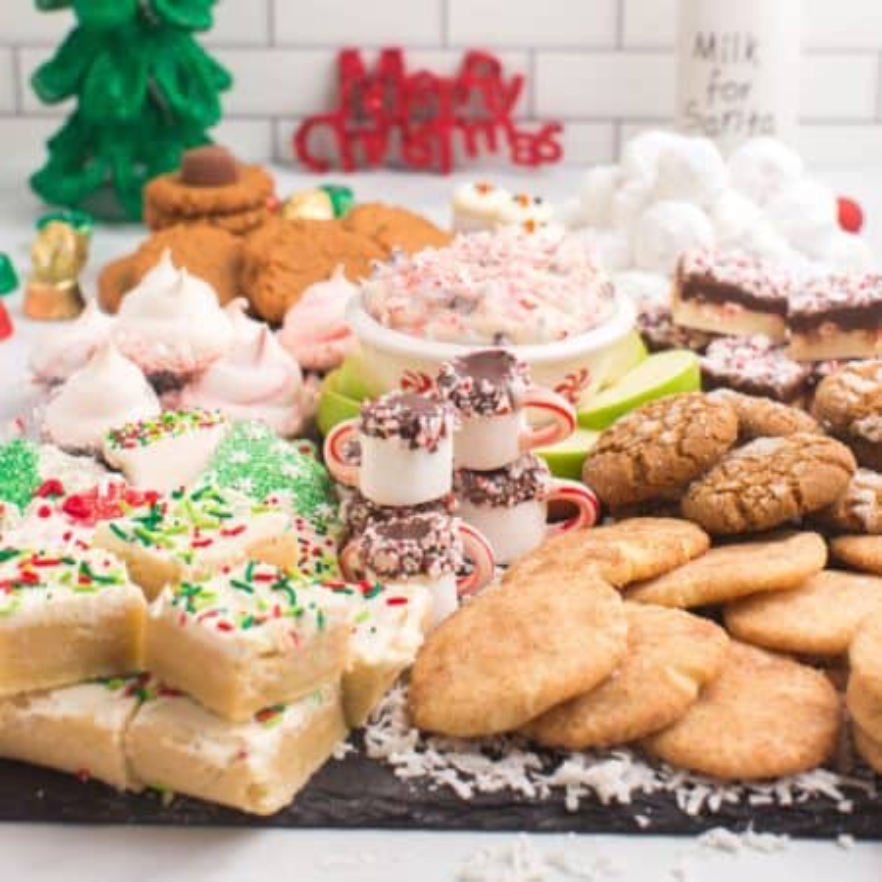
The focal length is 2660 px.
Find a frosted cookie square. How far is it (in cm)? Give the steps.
Location: (236, 749)
Opposite edges: (128, 755), (343, 737)
Size in pixels = sqrt((343 - 128)^2 + (755 - 737)^2) = 216 px
True size ≈ 5.8 cm
Distance = focal length * true size / size in pixels = 2660 * 5.8 / 216 = 71.4 cm
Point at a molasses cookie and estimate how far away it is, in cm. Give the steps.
Location: (769, 483)
Opposite edges: (683, 512), (853, 457)
Size in pixels = sqrt((853 - 683)^2 + (512 - 457)^2) = 179 px
True size ≈ 5.6 cm
Distance = focal length * true size / size in pixels = 2660 * 5.6 / 179 = 83.2 cm
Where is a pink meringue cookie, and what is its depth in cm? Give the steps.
Location: (253, 385)
Opposite edges: (185, 387), (302, 391)
Size in pixels = sqrt((302 - 185)^2 + (391 - 387)^2) = 117 px
True size ≈ 4.2 cm
Distance = focal length * true size / size in pixels = 2660 * 4.2 / 117 = 95.5 cm
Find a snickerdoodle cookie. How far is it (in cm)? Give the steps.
Location: (516, 655)
Opposite edges: (410, 708), (622, 602)
Size in pixels = sqrt((622 - 410)^2 + (708 - 602)^2) = 237 px
True size ≈ 6.7 cm
Distance = focal length * true size / size in pixels = 2660 * 6.7 / 237 = 75.2 cm
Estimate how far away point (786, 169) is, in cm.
110.7
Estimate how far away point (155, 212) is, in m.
1.167
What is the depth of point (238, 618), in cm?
72.6
